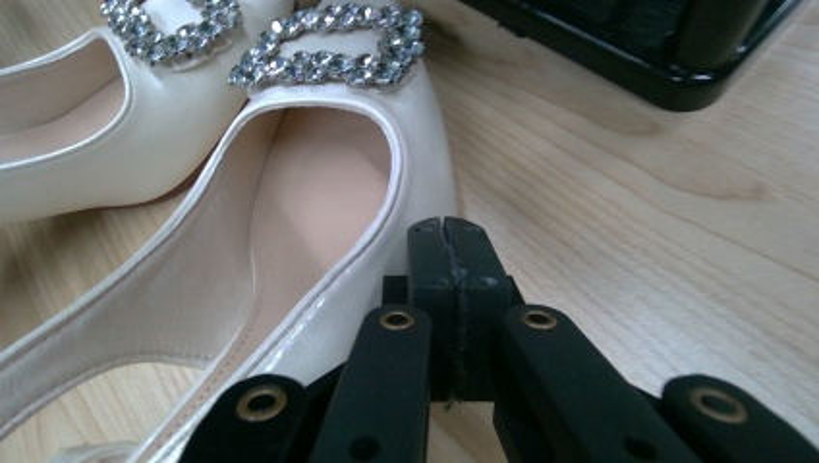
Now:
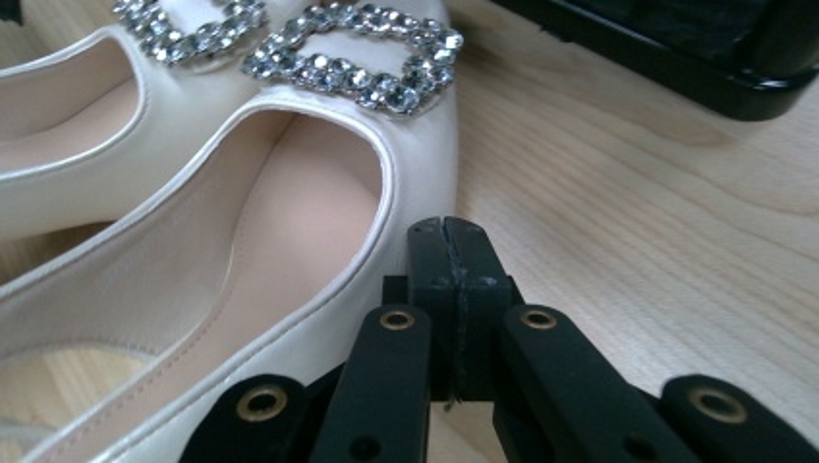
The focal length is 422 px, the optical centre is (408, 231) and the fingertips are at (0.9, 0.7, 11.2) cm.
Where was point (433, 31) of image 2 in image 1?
[395, 14]
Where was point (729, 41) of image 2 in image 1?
[661, 35]
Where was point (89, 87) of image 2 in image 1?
[83, 85]
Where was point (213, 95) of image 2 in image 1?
[193, 91]
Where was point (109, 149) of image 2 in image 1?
[98, 141]
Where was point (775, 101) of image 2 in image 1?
[702, 93]
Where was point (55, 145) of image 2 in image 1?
[52, 138]
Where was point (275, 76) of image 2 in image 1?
[264, 80]
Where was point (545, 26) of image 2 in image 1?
[502, 22]
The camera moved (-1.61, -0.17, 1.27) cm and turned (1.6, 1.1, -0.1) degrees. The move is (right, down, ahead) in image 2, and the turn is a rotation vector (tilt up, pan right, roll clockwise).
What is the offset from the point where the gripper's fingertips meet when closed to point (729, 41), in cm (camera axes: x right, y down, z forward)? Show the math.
Same point in image 1: (661, 35)
Lens distortion: small
With the camera's turn undone = (661, 35) rotated by (-1.6, -1.1, 0.1) degrees = (647, 52)
Disparity in x = 647 - 729 = -82 px
Pixels from centre = 647 - 408 = 239 px
Depth = (focal length · move right - pixels from centre · move ahead) / disparity = (422 · (-1.61) - 239 · 1.27) / (-82) = (-679.42 - 303.53) / (-82) = -982.95 / (-82) = 12.0 cm
Right of the camera = (x - centre x) · depth / focal length = (729 - 408) · 12.0 / 422 = 9.1 cm
Down from the camera = (y - centre y) · depth / focal length = (41 - 231) · 12.0 / 422 = -5.4 cm
Offset = (right, down, depth) - fingertips = (9.1, -5.4, 12.0) - (0.9, 0.7, 11.2) = (8.2, -6.1, 0.8) cm
Between the fingers? no
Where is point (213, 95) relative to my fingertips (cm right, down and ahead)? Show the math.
Same point in image 1: (193, 91)
Lens distortion: small
With the camera's turn undone = (193, 91) rotated by (-1.6, -1.1, 0.1) degrees = (185, 102)
Disparity in x = 185 - 213 = -28 px
Pixels from centre = 185 - 408 = -223 px
Depth = (focal length · move right - pixels from centre · move ahead) / disparity = (422 · (-1.61) - (-223) · 1.27) / (-28) = (-679.42 - (-283.21)) / (-28) = -396.21 / (-28) = 14.2 cm
Right of the camera = (x - centre x) · depth / focal length = (213 - 408) · 14.2 / 422 = -6.6 cm
Down from the camera = (y - centre y) · depth / focal length = (95 - 231) · 14.2 / 422 = -4.6 cm
Offset = (right, down, depth) - fingertips = (-6.6, -4.6, 14.2) - (0.9, 0.7, 11.2) = (-7.5, -5.3, 3.0) cm
Between the fingers? no
